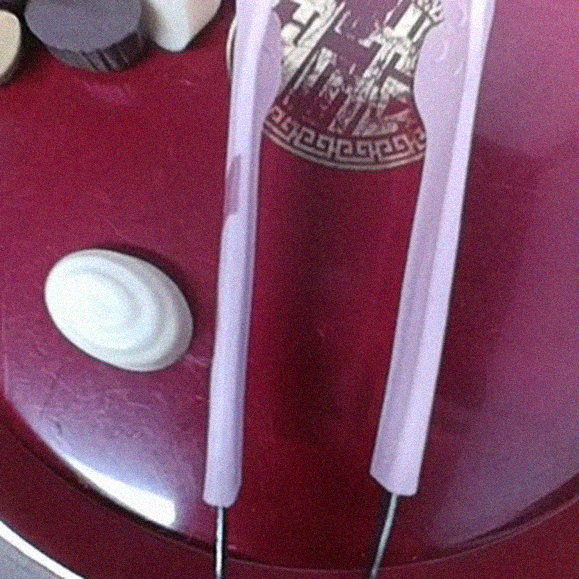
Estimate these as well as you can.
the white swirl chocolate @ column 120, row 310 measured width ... 1.0 in.
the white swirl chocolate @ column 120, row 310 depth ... 4.5 in.
